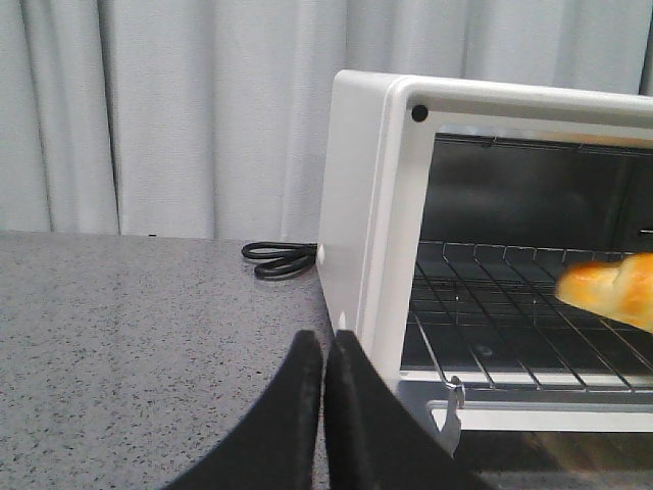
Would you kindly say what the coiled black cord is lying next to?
The white appliance
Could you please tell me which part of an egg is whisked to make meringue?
The egg white
What's the depth of the surface at (x=340, y=233) in this frame?
34.2 cm.
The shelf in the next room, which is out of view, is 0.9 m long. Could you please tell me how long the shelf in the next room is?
The shelf in the next room is 0.9 m long.
what depth is the bread at (x=609, y=290) at
28.6 cm.
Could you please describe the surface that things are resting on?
It is a grey, speckled surface that looks like a countertop.
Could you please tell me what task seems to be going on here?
Some food seems to be being put into or taken out of a toaster oven.
The surface at (x=643, y=422) is less than 11 cm from camera, true?
No.
